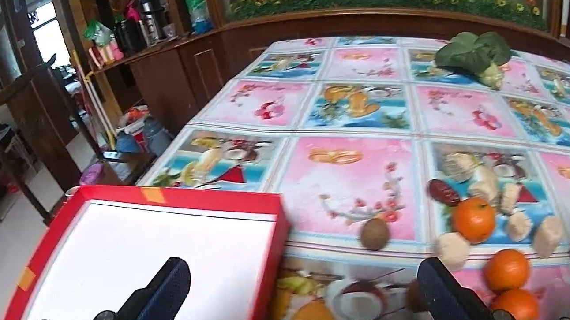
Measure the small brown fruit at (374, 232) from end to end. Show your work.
Real size ~ 2.4 cm
Edges: (374, 217), (374, 251)
Size in the image = 251 - 217 = 34 px
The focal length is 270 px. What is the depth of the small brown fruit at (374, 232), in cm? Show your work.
Distance from the camera = focal length * real size / size in the image = 270 * 2.4 / 34 = 19.1 cm
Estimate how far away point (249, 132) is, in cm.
33.0
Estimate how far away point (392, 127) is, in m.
0.303
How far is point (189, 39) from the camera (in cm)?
120.3
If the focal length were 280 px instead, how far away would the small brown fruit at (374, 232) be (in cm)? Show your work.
Distance from the camera = focal length * real size / size in the image = 280 * 2.4 / 34 = 19.8 cm
